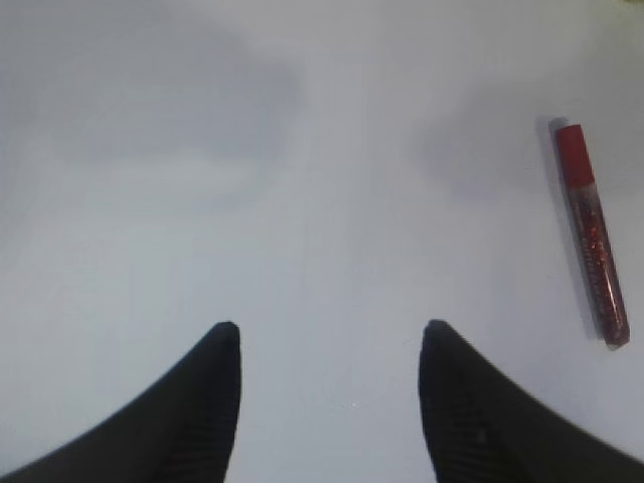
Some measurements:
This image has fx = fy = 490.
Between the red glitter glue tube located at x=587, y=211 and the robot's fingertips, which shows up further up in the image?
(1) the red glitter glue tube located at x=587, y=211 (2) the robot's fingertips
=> (1) the red glitter glue tube located at x=587, y=211
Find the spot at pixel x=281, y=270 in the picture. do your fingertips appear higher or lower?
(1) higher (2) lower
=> (2) lower
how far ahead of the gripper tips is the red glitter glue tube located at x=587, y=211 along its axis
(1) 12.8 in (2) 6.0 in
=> (2) 6.0 in
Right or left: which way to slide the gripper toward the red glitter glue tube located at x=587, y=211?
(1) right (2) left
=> (1) right
